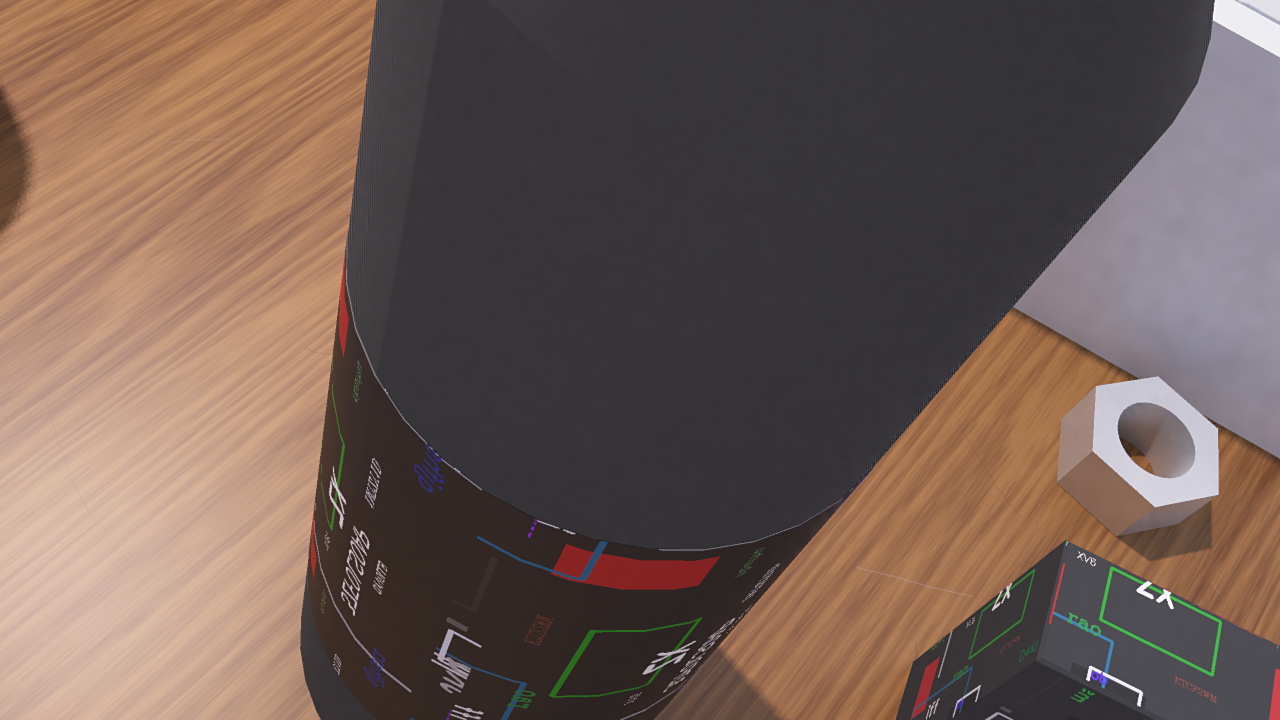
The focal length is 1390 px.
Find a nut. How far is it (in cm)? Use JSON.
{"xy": [1157, 437], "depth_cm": 40.9}
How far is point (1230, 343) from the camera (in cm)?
40.4
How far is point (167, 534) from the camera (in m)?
0.330
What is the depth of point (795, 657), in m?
0.354
